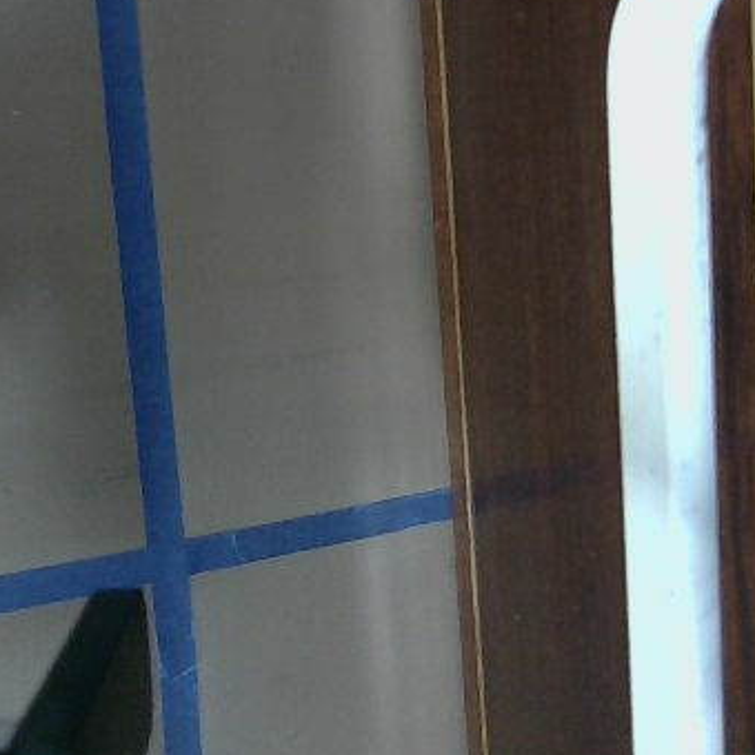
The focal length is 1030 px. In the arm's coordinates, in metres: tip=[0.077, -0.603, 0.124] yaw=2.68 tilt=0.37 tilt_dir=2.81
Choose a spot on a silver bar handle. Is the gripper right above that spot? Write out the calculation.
Silver bar handle: at (667, 367)
Where the gripper would land: (258, 424)
Gap right in the image ≈ 0.018 m
Gap up in the image ≈ 0.041 m
Image right, in the arm's axes = (cos(yaw), sin(yaw)) = (cos(2.68), sin(2.68)) = (-0.895, 0.445)
Image up, in the arm's axes = (-sin(yaw), cos(yaw)) = (-0.445, -0.895)
Move = gap right * image right + gap up * image up = 0.018 * (-0.895, 0.445) + 0.041 * (-0.445, -0.895) = (-0.034, -0.029) m
Goal = tip + move = (0.077, -0.603) + (-0.034, -0.029) = (0.043, -0.632) m
Length of the move = sqrt((-0.034)^2 + (-0.029)^2) = 0.045 m
Lined up (within 0.02 m)? 0.045 >= 0.02, so no
